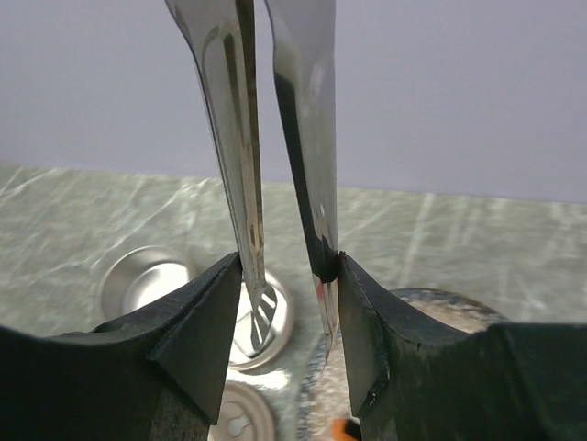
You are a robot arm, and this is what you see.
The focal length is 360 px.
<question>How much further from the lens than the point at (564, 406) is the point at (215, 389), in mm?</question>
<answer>78 millimetres</answer>
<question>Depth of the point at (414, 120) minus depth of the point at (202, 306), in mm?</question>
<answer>302 millimetres</answer>
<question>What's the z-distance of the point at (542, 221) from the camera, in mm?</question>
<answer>463 millimetres</answer>
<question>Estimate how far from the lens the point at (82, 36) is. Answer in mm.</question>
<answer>360 millimetres</answer>
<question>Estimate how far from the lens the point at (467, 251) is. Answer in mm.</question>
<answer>455 millimetres</answer>
